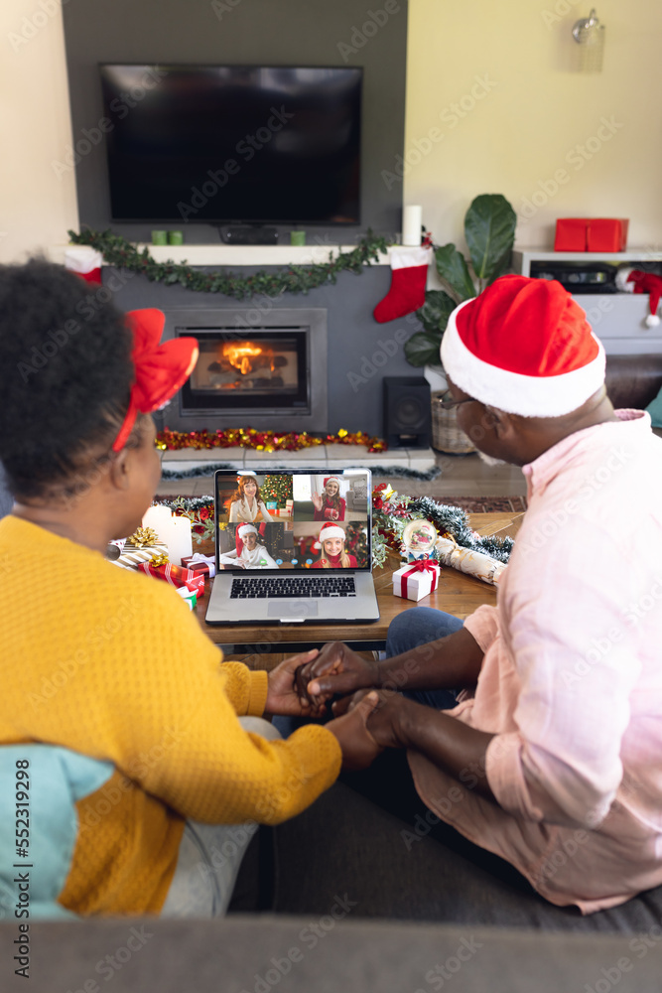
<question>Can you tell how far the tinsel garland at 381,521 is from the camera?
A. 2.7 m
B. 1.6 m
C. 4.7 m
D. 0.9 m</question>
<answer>A. 2.7 m</answer>
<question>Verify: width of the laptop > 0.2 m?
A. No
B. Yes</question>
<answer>B. Yes</answer>
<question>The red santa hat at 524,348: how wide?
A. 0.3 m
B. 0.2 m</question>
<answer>A. 0.3 m</answer>
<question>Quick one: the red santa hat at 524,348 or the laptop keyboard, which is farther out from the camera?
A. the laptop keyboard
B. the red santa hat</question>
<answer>A. the laptop keyboard</answer>
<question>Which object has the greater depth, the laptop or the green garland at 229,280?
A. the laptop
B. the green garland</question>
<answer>B. the green garland</answer>
